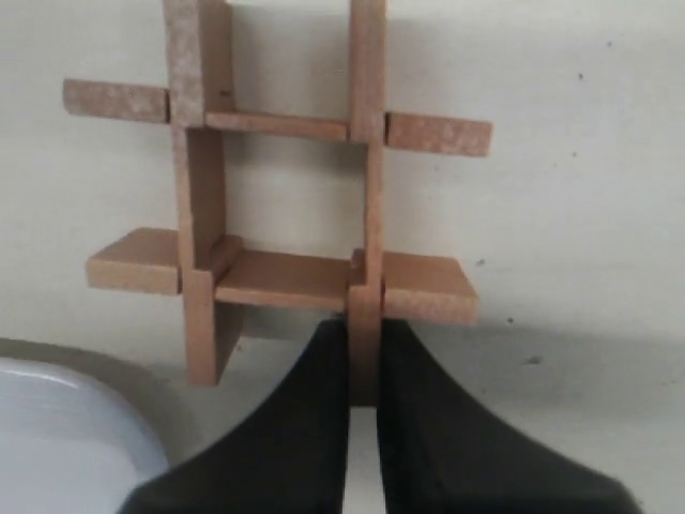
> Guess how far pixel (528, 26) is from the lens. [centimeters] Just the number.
11.0
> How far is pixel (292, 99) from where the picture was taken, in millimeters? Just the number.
116
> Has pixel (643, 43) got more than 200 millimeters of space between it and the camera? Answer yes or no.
no
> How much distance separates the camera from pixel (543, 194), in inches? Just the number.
4.7
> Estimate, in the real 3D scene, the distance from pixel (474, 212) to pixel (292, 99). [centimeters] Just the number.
4.8
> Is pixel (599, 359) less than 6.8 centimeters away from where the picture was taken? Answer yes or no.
no
